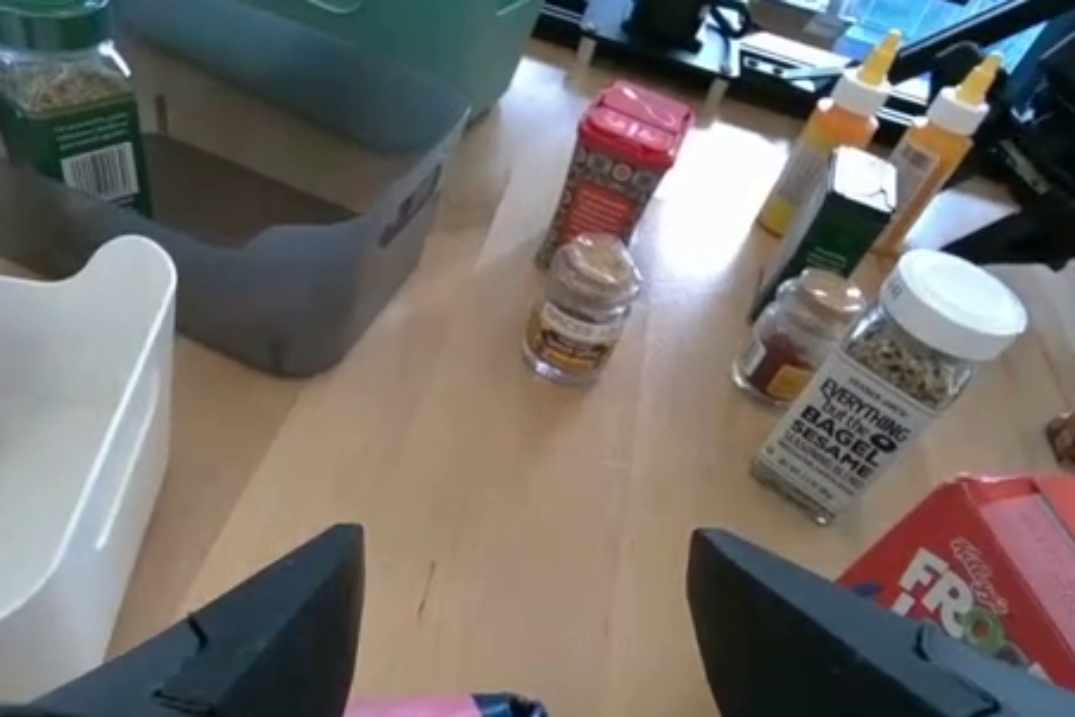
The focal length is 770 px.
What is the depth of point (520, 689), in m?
0.252
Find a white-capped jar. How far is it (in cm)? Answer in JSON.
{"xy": [945, 321], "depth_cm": 25.0}
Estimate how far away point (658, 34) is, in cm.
60.0
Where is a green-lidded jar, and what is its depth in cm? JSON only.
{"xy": [53, 65], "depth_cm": 27.4}
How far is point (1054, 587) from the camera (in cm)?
15.7
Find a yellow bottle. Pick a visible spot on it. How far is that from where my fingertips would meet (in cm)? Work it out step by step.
Where the fingertips would meet: at (524, 559), depth ≈ 11.0 cm
Yellow bottle: at (929, 155), depth ≈ 44.2 cm
Forward = object depth - fingertip depth = 44.2 - 11.0 = 33.2 cm
Right of the fingertips ≈ 26.6 cm
Down from the fingertips ≈ -17.6 cm
Total distance = √(forward² + right² + down²) = √(33.2² + 26.6² + (-17.6)²) = 46.0 cm
